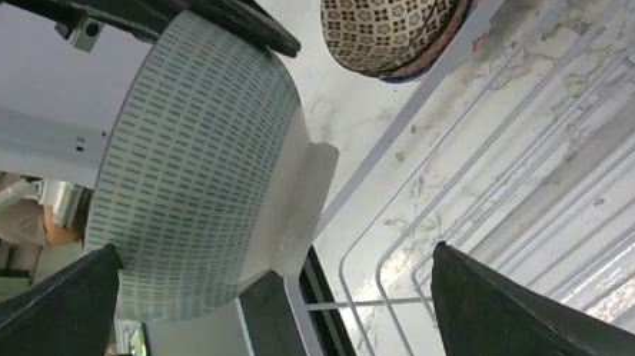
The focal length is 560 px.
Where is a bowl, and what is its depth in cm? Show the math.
Position in the image: (212, 192)
Edges: (168, 319), (257, 47)
Apparent size = sqrt((257 - 168)^2 + (319 - 47)^2) = 286 px
Actual size ≈ 8.9 cm
Distance from the camera = focal length * actual size / apparent size = 560 * 8.9 / 286 = 17.4 cm
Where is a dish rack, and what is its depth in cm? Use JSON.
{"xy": [574, 163], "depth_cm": 32.7}
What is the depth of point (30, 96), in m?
0.869
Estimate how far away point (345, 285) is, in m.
0.490
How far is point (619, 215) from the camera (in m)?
0.301
